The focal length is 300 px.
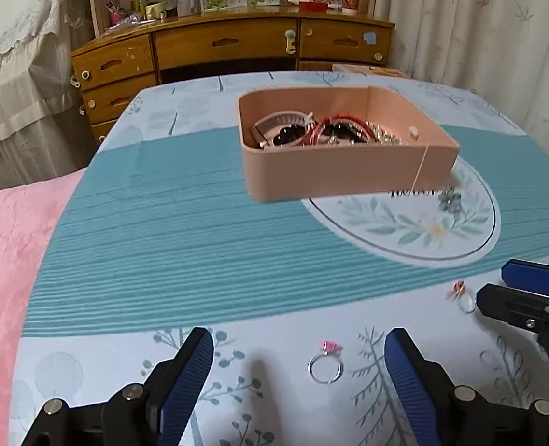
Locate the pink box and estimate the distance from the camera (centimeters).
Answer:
[345,172], 21.6 centimeters

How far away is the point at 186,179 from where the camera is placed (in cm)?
25.4

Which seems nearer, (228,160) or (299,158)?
(299,158)

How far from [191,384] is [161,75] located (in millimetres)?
1113

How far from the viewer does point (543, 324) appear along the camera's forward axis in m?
0.09

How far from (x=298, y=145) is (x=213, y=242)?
10.1 cm

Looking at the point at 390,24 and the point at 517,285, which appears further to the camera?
the point at 390,24

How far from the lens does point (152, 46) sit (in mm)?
842

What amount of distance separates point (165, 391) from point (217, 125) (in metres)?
0.30

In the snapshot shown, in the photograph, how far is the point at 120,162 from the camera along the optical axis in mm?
285

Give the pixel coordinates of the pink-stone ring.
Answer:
(326, 363)

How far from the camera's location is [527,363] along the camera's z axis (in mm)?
124

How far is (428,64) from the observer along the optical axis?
2.603ft

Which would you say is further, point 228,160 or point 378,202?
point 228,160

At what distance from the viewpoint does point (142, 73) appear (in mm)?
904

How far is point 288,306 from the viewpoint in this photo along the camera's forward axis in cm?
16.6

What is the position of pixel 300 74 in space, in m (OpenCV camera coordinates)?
(0.040, -0.255, 0.459)

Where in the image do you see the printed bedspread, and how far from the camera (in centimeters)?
(114, 239), 20.8 centimeters

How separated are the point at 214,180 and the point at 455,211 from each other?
0.688 feet

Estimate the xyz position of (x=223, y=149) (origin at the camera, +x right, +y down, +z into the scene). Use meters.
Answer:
(-0.051, -0.073, 0.287)
